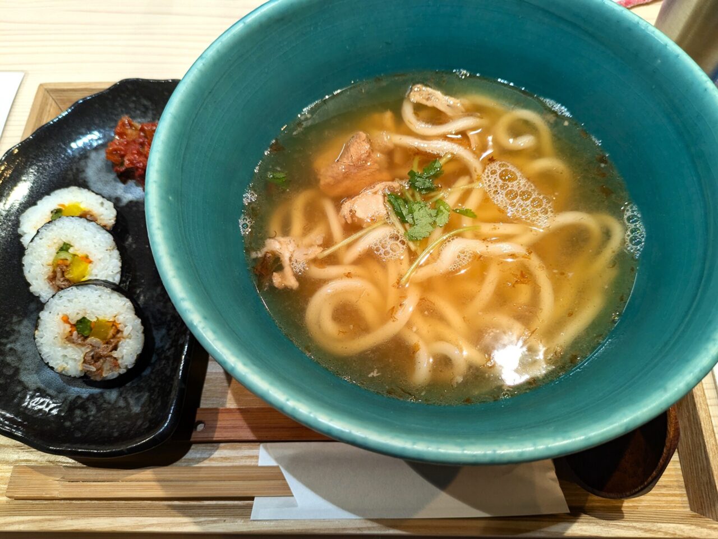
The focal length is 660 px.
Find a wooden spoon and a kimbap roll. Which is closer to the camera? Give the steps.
Wooden spoon: at (626, 460), depth ~ 25.0 cm
Kimbap roll: at (90, 332), depth ~ 31.7 cm
Depths: 25.0 < 31.7
Answer: wooden spoon
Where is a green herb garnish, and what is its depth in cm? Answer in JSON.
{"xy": [419, 215], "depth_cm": 26.7}
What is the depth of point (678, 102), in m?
0.221
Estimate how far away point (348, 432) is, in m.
0.173
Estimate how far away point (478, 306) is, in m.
0.257
